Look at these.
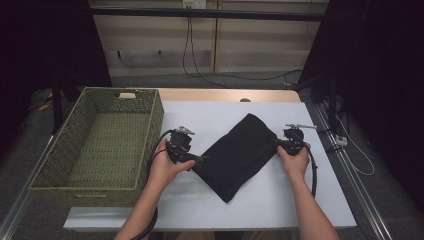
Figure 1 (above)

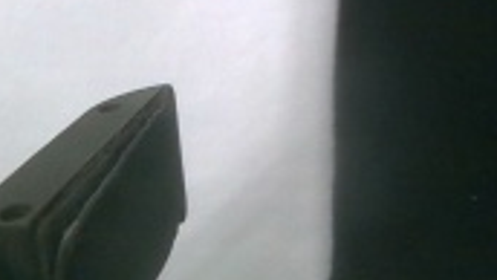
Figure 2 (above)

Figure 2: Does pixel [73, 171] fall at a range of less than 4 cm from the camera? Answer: no
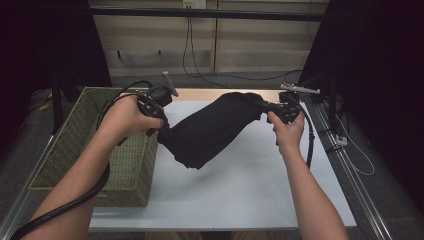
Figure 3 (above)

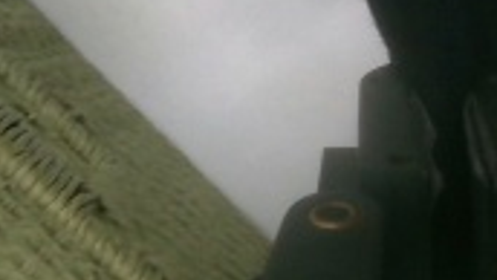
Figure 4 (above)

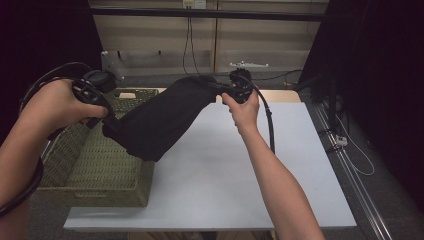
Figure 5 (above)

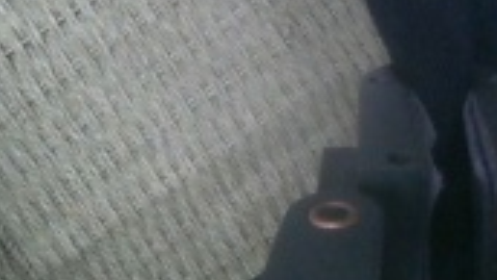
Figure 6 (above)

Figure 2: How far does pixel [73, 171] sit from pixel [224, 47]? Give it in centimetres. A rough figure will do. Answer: 9
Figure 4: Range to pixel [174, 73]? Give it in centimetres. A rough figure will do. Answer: 29
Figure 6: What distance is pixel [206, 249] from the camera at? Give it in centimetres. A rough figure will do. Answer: 37
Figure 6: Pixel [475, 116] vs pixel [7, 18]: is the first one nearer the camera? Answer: yes
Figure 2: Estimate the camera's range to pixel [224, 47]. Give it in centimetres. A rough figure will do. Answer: 16
